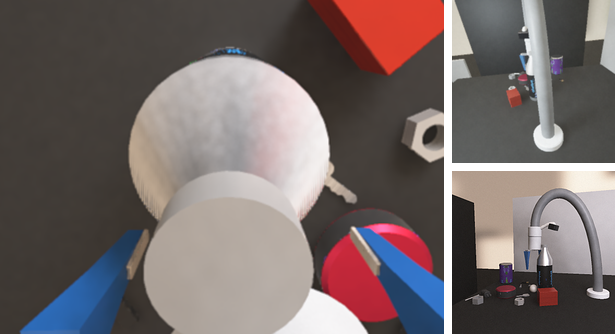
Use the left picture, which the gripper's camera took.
Query: Does the surface at (419, 84) appear deeper in the image than the block @ (378, 3)? Write 1 for yes and 0 for no.
Result: 1
Query: Please report the distance between the lens and the bottle @ (228, 221). Use metres. Reply in plain English.
Result: About 0.065 meters.
Query: how far between the can @ (350, 267) and the surface at (419, 84)
Use metres. Reply in plain English.
Result: I get 0.144 meters.
Query: So how far is the bottle @ (228, 221) from the block @ (378, 3) (metres)? Reply in plain English.
Result: About 0.194 meters.
Query: Find the depth of the surface at (24, 322). Use metres. Reply in plain English.
Result: Its depth is about 0.343 meters.
Query: i need the depth for the nut @ (441, 139)
Use metres. Reply in plain English.
Result: It's 0.274 meters away.
Query: If I'm looking through this camera, how far away is the surface at (441, 154) (metres)? Reply in plain English.
Result: The surface at (441, 154) sits about 0.269 meters away.
